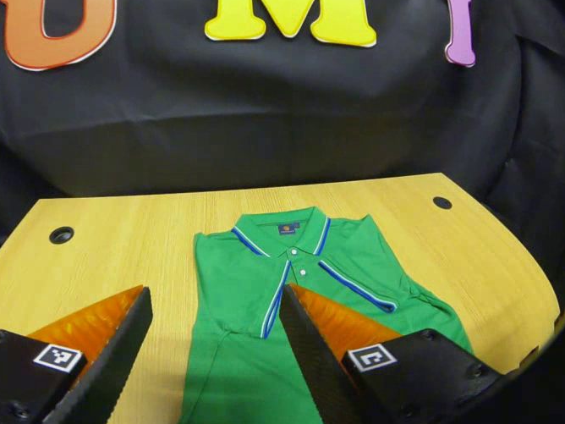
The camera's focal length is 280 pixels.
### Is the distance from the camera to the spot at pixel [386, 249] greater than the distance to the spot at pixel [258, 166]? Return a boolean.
false

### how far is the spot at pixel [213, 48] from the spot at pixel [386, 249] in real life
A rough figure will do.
20 in

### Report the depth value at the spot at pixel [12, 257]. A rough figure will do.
12 in

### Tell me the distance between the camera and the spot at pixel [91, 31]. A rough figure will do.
12 in

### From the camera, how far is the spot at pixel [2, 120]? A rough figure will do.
12 in

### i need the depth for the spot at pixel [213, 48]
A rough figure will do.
15 in

